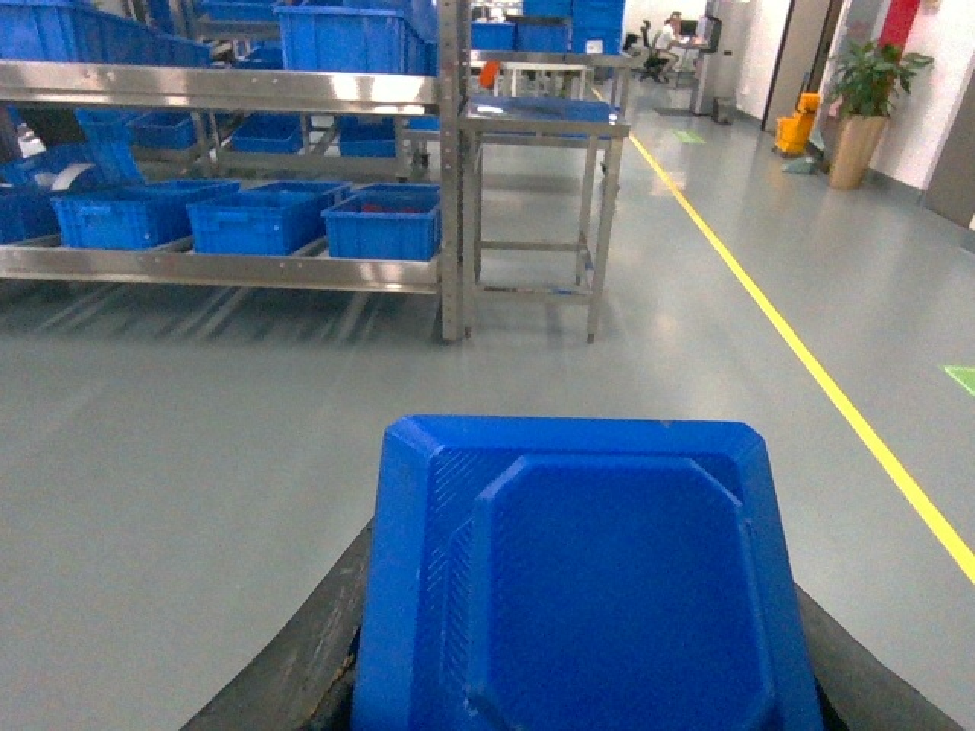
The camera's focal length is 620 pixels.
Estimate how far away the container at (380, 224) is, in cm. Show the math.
Physical span ≈ 35.4 cm
Endpoints: (326, 224), (437, 224)
Span in the image = 437 - 326 = 111 px
Depth = focal length × physical span / span in the image = 620 × 35.4 / 111 = 197.7 cm
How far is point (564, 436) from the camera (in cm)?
6.8
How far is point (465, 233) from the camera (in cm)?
212.2
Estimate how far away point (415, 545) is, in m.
0.065
